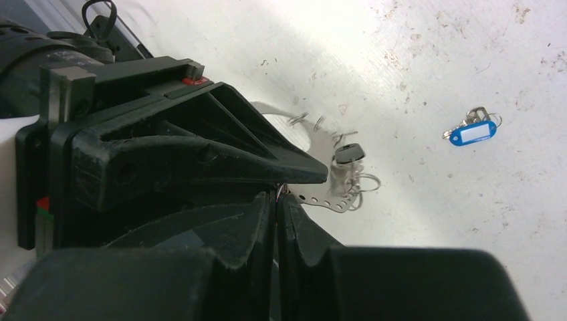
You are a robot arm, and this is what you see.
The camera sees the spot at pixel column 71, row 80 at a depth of 8.1 centimetres.
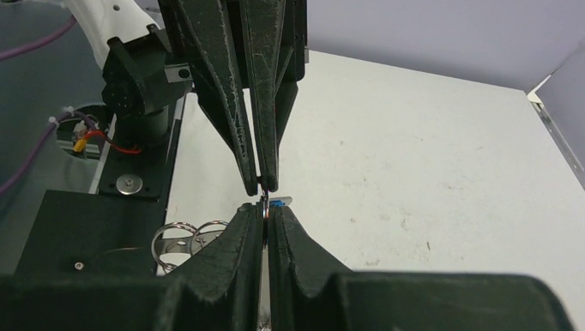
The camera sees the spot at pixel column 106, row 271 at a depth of 37.2 centimetres.
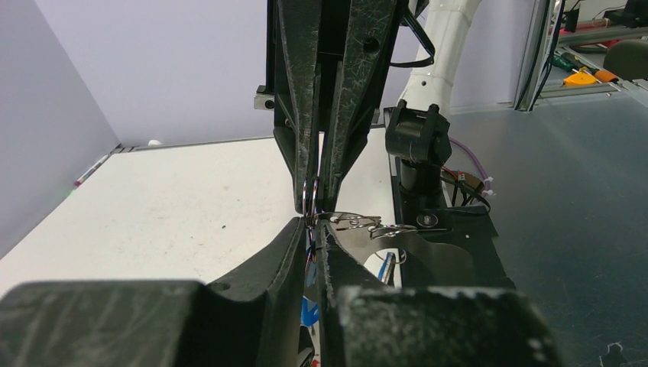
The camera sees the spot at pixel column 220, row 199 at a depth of 63.3 centimetres.
